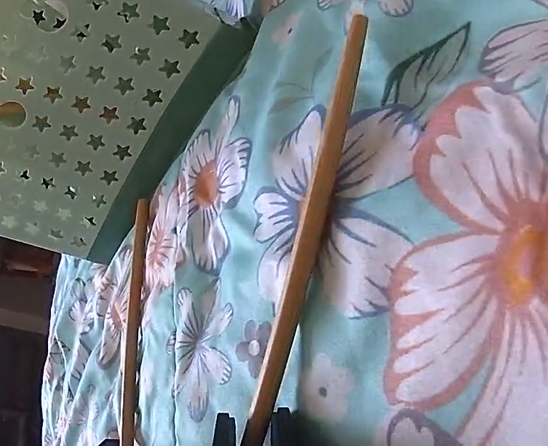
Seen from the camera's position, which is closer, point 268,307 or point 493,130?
point 493,130

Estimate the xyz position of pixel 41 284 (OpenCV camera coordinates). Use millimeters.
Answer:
(-631, 145, 1097)

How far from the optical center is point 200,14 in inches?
8.05

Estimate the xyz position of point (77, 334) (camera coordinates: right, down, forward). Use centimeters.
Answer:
(-16.0, 8.6, 33.1)

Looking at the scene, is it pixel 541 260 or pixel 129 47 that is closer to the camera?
pixel 541 260

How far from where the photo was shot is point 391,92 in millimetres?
114

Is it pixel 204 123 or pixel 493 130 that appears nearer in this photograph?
pixel 493 130

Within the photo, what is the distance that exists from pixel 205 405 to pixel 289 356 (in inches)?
1.92

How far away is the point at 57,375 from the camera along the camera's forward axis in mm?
346

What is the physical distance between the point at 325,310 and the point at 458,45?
76 millimetres

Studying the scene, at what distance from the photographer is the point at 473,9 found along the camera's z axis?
97 mm

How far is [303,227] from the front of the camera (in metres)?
0.119

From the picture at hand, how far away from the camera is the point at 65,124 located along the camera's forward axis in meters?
0.223

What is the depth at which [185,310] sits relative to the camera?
17.5 cm

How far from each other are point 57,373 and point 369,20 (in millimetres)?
365

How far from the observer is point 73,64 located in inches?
7.99

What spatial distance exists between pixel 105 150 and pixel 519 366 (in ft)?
0.759

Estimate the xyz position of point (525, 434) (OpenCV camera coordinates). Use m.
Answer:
(0.042, 0.032, 0.059)

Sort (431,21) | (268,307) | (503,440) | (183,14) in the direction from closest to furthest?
(503,440)
(431,21)
(268,307)
(183,14)

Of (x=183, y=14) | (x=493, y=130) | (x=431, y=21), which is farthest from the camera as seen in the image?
(x=183, y=14)

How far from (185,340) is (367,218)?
0.097 metres

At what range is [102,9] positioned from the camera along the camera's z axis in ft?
0.619

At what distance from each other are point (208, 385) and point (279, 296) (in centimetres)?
4.8
